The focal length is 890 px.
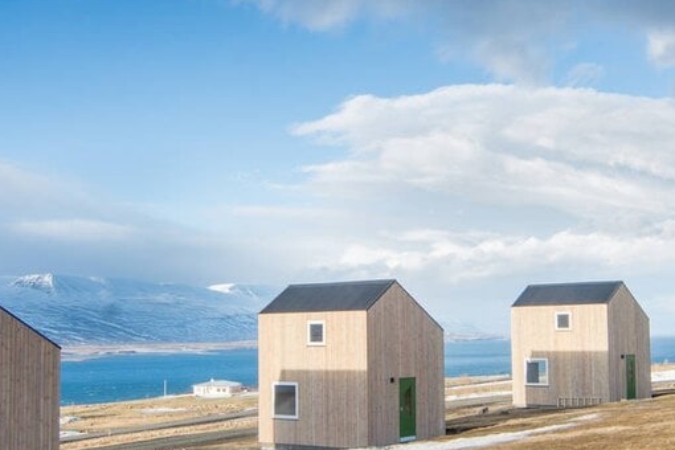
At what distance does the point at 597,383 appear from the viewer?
148 feet

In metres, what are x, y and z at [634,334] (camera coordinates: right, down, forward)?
(16.47, 6.09, 47.70)

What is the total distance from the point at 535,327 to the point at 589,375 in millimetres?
3945

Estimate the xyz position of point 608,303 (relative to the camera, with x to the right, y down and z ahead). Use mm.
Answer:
(14144, 4153, 45110)

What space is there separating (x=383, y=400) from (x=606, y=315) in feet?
53.0

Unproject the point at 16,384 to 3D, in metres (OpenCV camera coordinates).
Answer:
(-9.20, 4.66, 26.58)

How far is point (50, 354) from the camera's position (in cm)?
2764

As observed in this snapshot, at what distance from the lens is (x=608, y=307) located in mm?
45075

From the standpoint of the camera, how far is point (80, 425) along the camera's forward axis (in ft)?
233

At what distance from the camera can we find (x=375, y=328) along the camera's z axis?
34.5 m

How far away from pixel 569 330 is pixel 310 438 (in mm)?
17701

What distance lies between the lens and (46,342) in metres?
27.5

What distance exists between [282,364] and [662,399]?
64.2 feet

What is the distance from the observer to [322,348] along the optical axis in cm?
3525

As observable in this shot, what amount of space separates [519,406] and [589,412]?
862cm

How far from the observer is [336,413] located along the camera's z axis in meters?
34.5

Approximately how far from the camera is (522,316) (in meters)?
48.0
